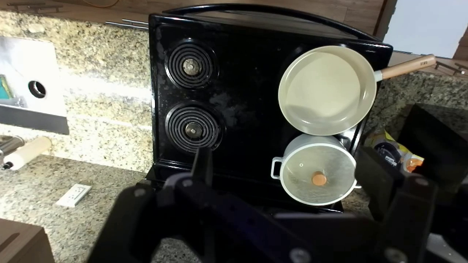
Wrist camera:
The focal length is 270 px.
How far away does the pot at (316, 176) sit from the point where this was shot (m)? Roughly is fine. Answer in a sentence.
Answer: From the lens, the pot at (316, 176) is about 0.86 m away.
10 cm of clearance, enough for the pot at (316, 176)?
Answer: No.
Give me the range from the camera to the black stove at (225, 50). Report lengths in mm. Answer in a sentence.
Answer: From where the picture was taken, the black stove at (225, 50) is about 853 mm away.
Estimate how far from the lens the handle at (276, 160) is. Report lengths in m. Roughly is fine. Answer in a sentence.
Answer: The handle at (276, 160) appears at a camera distance of 0.90 m.
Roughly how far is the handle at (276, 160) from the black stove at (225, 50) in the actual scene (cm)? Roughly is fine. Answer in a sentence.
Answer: The straight-line distance between the handle at (276, 160) and the black stove at (225, 50) is 40 cm.
